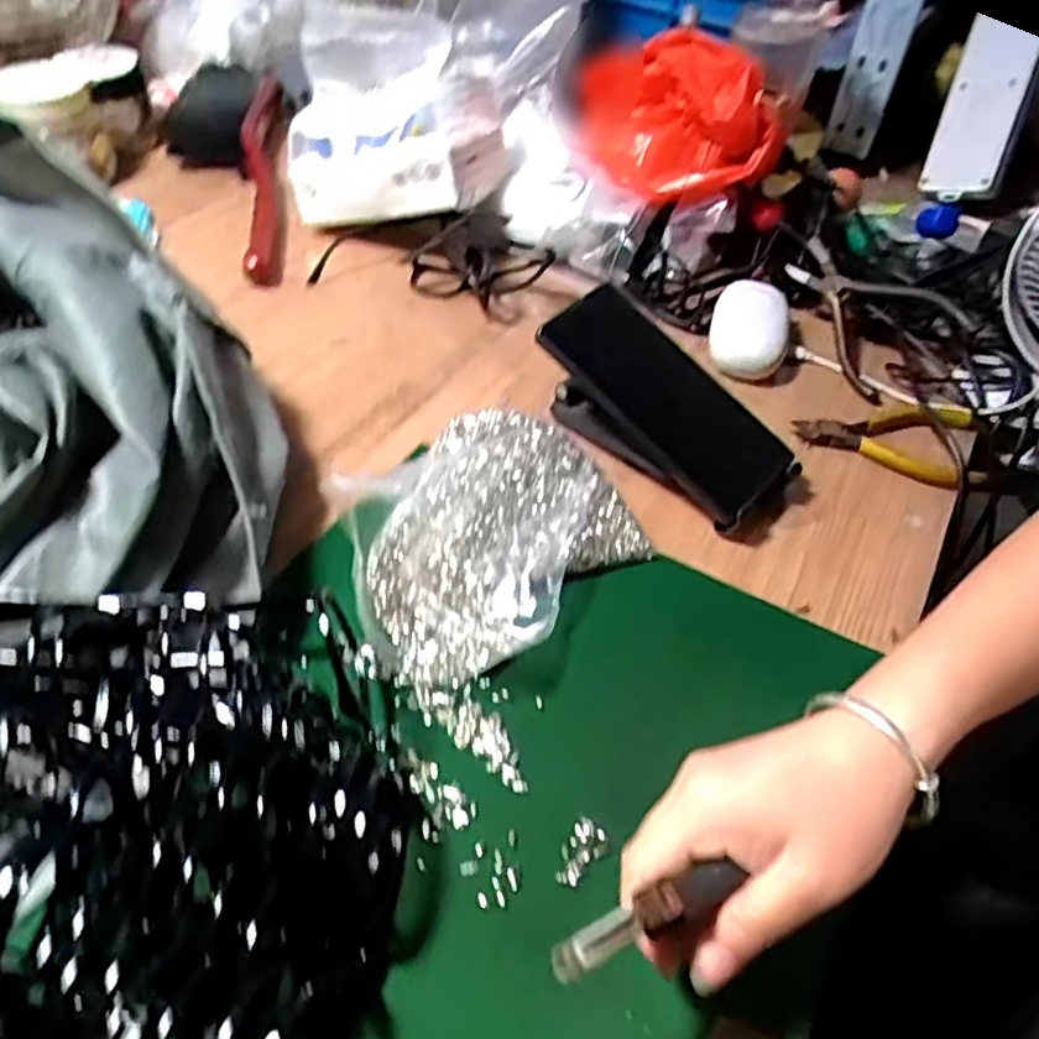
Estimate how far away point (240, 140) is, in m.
0.703
